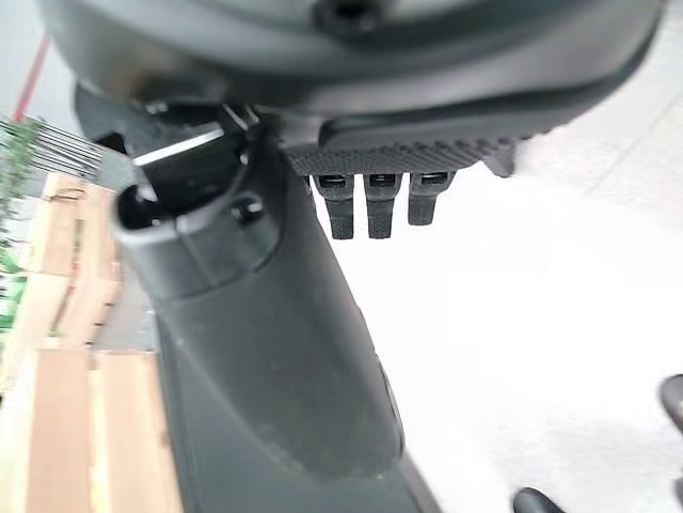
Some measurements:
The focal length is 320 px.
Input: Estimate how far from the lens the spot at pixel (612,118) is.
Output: 483 millimeters.
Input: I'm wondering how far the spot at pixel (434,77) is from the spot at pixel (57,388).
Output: 550 millimeters.
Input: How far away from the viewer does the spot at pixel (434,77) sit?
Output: 47 millimeters.
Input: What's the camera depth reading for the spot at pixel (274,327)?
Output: 61 millimeters.
